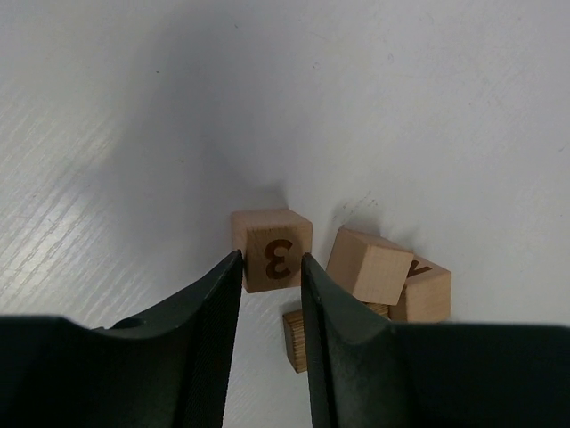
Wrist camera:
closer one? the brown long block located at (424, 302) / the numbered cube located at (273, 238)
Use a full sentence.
The nearer to the camera, of the brown long block located at (424, 302) and the numbered cube located at (273, 238), is the numbered cube.

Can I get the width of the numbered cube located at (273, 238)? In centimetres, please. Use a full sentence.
The true width of the numbered cube located at (273, 238) is 2.9 centimetres.

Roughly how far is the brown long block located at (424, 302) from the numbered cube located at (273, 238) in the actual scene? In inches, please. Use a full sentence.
The real-world distance between the brown long block located at (424, 302) and the numbered cube located at (273, 238) is approximately 3.8 inches.

